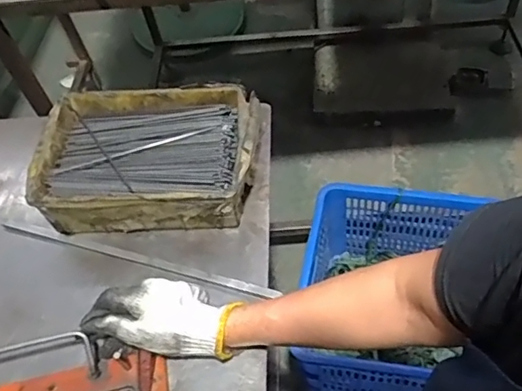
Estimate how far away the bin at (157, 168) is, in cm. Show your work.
Edges: (29, 164), (255, 155)
Real size ≈ 28.3 cm
Size in pixels = sqrt((255 - 29)^2 + (164 - 155)^2) = 226 px
Focal length ≈ 530 px
Distance = focal length * real size / size in pixels = 530 * 28.3 / 226 = 66.4 cm
